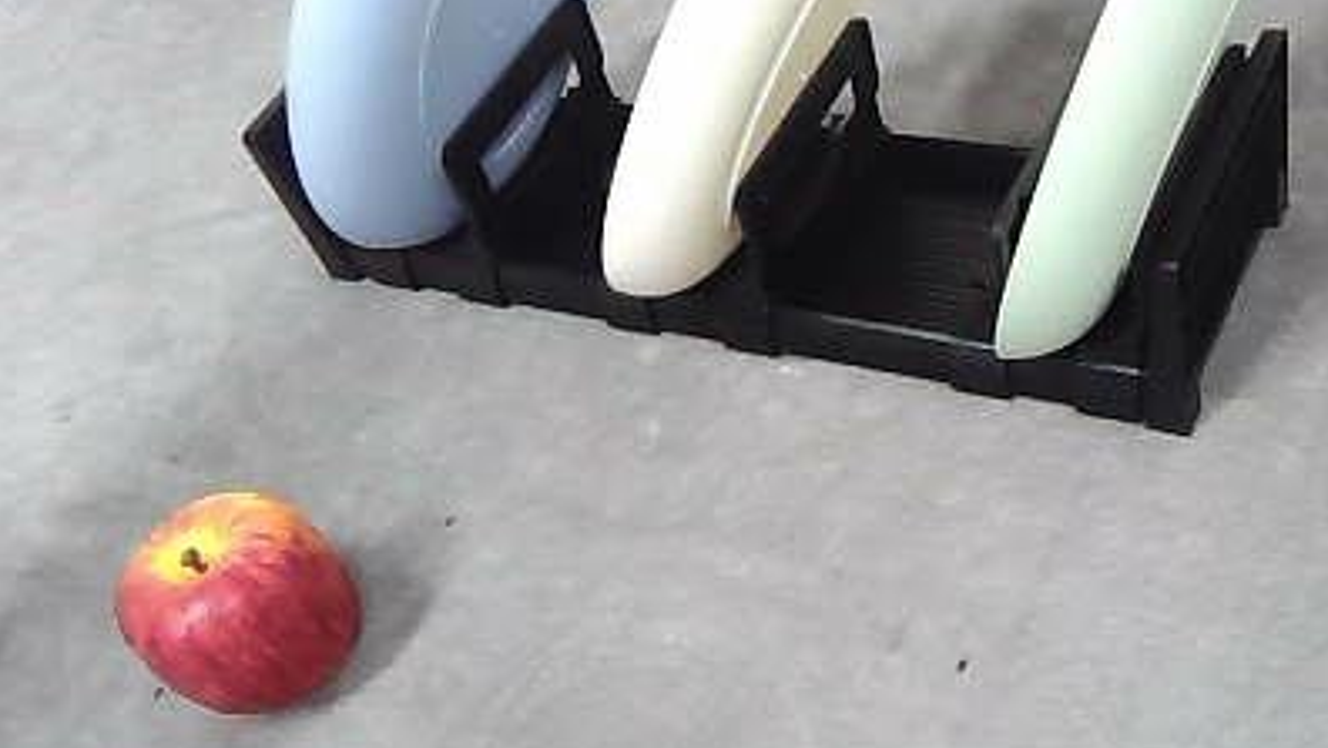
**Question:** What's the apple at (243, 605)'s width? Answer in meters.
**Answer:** Approximately 0.079 meters

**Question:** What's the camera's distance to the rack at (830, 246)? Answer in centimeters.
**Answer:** Approximately 60.9 centimeters

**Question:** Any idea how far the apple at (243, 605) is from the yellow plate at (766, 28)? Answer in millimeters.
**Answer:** Approximately 250 millimeters

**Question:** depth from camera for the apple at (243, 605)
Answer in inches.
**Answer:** Approximately 19.6 inches

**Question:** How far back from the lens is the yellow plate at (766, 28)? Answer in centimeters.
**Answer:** Approximately 46.0 centimeters

